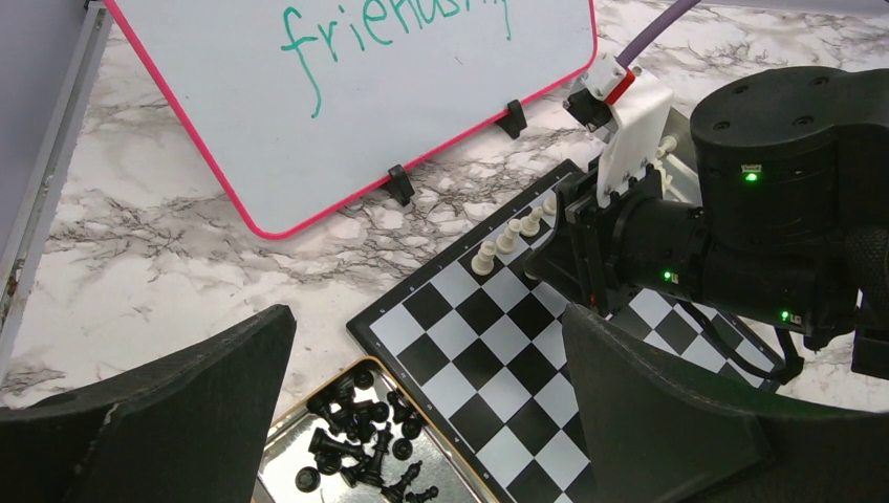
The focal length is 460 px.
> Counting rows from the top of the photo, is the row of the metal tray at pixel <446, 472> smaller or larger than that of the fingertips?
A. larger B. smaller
A. larger
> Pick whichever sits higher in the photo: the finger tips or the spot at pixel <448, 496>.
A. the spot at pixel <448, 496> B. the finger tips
B. the finger tips
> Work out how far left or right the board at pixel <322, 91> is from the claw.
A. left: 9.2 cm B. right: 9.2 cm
A. left: 9.2 cm
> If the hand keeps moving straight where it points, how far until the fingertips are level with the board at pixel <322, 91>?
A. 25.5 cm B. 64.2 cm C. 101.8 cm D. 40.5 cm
A. 25.5 cm
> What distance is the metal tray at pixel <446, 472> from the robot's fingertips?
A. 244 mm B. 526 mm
A. 244 mm
